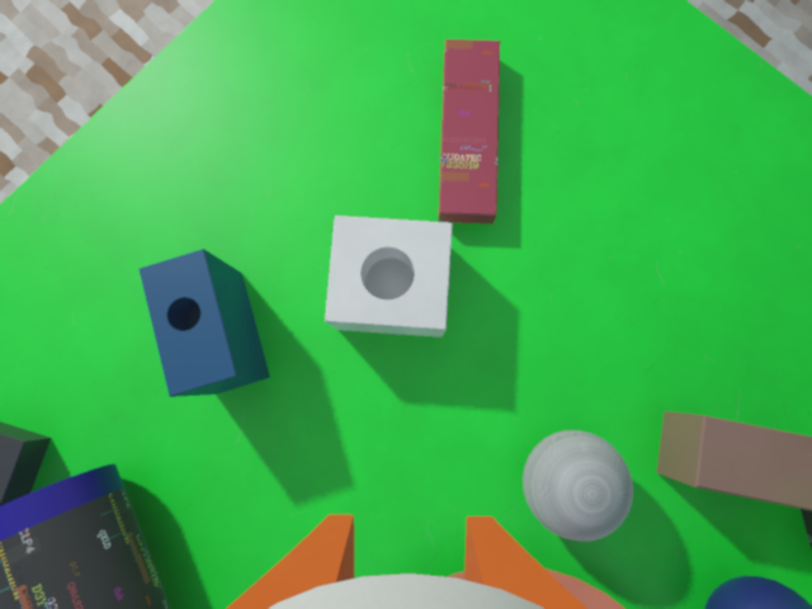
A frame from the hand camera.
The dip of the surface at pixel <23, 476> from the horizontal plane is 90°.
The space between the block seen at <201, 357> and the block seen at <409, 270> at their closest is 0.05 m.
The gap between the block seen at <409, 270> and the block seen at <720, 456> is 0.14 m.
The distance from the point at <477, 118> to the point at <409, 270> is 0.11 m.
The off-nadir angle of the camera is 8°.
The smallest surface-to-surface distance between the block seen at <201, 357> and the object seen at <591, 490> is 0.16 m.
